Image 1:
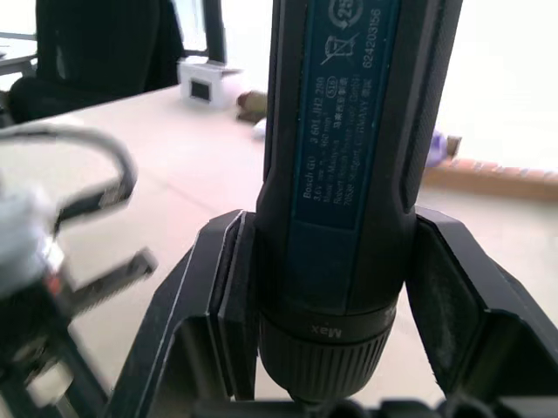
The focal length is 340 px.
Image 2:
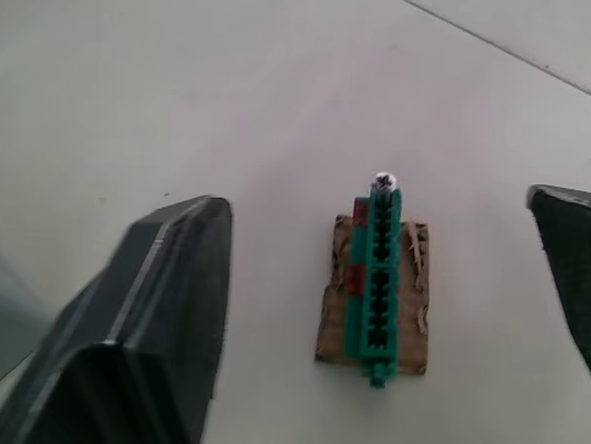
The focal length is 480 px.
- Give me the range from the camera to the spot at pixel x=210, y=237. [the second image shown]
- In camera coordinates, the spot at pixel x=210, y=237 has a depth of 3.1 in.
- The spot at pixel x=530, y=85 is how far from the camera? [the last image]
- The camera is separated from the spot at pixel x=530, y=85 by 6.4 in.
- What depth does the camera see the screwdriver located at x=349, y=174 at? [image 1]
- In camera coordinates, the screwdriver located at x=349, y=174 has a depth of 2.6 in.
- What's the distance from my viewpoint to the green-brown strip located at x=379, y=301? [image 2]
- The depth of the green-brown strip located at x=379, y=301 is 4.6 in.
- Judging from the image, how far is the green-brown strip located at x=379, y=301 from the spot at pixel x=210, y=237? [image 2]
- The green-brown strip located at x=379, y=301 and the spot at pixel x=210, y=237 sit about 2.1 in from each other.
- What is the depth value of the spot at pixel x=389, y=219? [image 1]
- The spot at pixel x=389, y=219 sits 2.7 in from the camera.
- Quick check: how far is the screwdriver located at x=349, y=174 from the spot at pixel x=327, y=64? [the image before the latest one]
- The spot at pixel x=327, y=64 lies at a distance from the screwdriver located at x=349, y=174 of about 0.8 in.
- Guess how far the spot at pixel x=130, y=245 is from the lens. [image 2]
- The camera's distance to the spot at pixel x=130, y=245 comes out to 2.7 in.
